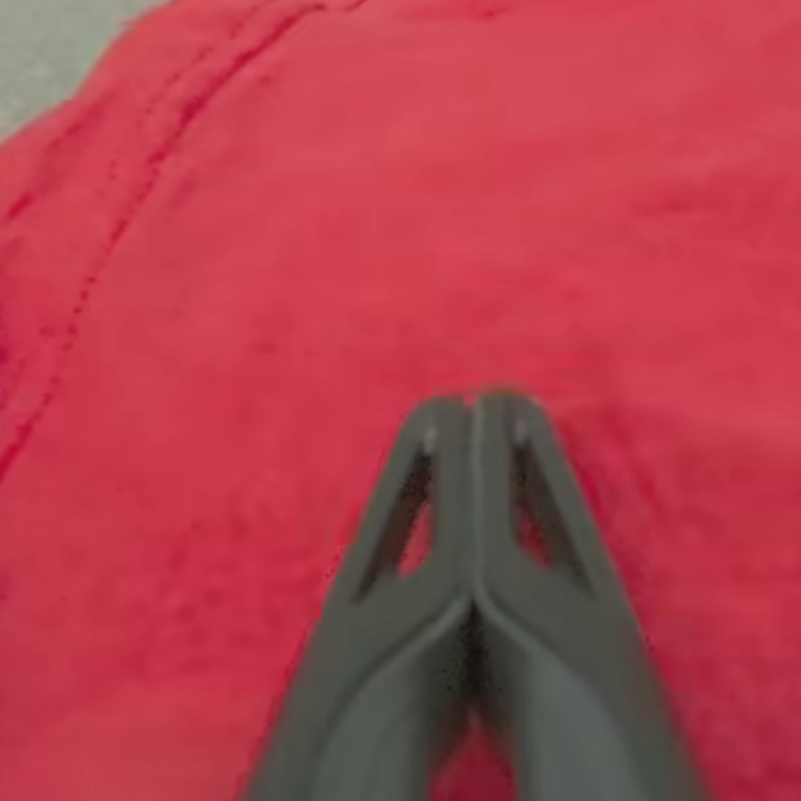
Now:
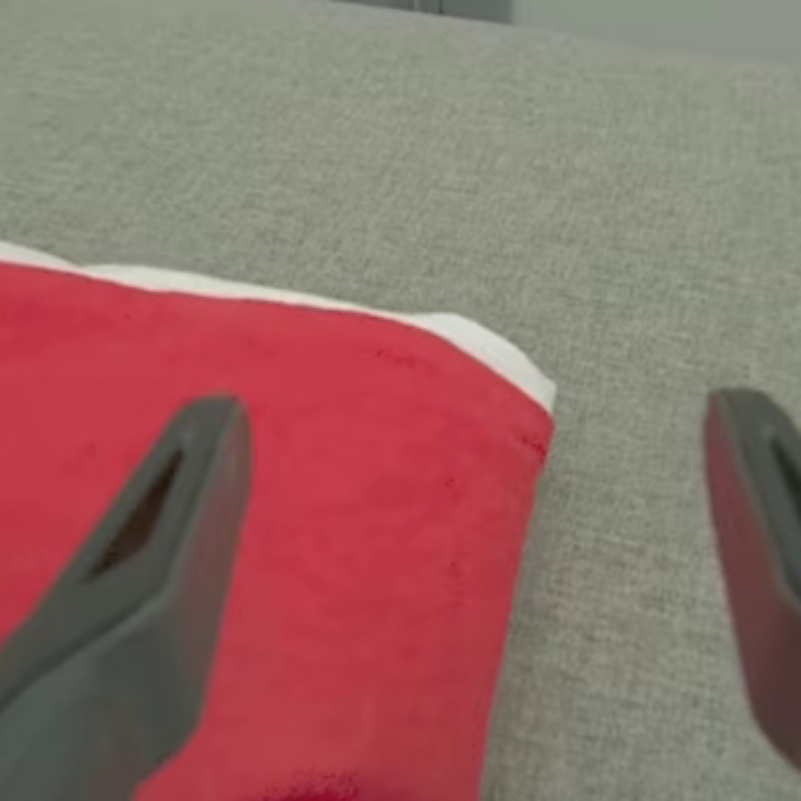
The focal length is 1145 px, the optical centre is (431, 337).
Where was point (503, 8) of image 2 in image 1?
out of view
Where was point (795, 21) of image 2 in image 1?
out of view
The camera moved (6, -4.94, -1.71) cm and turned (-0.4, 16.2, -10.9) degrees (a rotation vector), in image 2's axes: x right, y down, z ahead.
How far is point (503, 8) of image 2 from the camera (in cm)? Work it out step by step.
In image 1: out of view, so can't triangulate
Depth by eye ≈ 65.8 cm
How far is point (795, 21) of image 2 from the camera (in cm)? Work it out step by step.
In image 1: out of view, so can't triangulate
Depth by eye ≈ 61.9 cm
